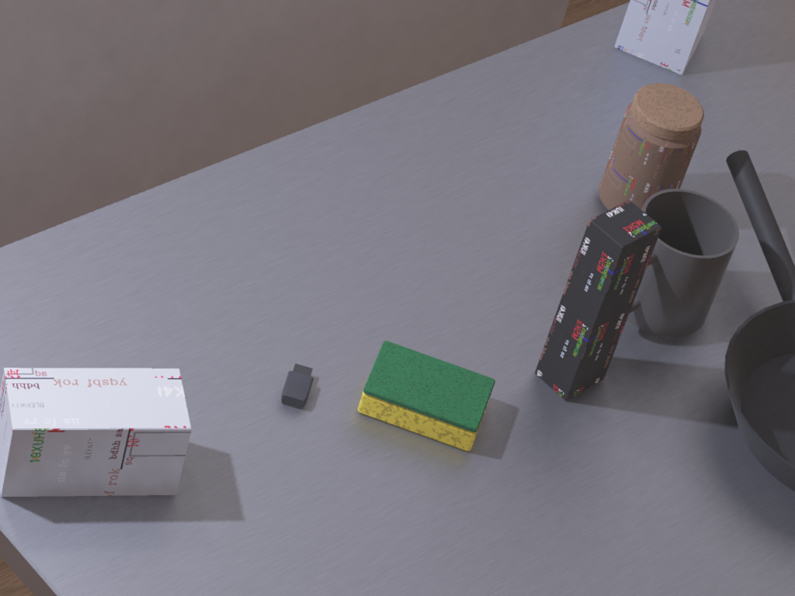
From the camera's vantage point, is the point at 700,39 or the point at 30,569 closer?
the point at 30,569

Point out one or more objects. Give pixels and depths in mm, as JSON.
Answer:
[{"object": "plug", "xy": [297, 386], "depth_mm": 2301}, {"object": "jar", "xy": [652, 145], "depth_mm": 2492}]

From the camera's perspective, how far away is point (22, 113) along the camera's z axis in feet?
9.18

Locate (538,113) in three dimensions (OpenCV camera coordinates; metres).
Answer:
(0.134, -0.176, 2.649)

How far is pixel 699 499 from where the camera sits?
2.33 metres

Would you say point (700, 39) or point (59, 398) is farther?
point (700, 39)

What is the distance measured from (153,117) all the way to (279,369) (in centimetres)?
69.5

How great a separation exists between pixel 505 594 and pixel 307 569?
0.16m

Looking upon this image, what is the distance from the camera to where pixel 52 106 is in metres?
2.82

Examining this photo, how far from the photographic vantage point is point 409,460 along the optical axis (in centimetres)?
228.5

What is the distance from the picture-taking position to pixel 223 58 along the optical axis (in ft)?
9.75

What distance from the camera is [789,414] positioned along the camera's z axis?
2.42 meters

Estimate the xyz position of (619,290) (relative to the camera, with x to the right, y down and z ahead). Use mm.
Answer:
(184, -6, 2303)

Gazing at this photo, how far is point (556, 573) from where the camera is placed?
223.0 cm

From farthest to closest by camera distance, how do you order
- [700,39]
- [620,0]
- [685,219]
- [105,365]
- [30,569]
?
[620,0] > [700,39] > [685,219] > [105,365] > [30,569]

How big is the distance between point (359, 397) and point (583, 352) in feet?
0.63

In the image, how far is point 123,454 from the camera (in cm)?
215.4

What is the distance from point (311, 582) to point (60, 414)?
23.6cm
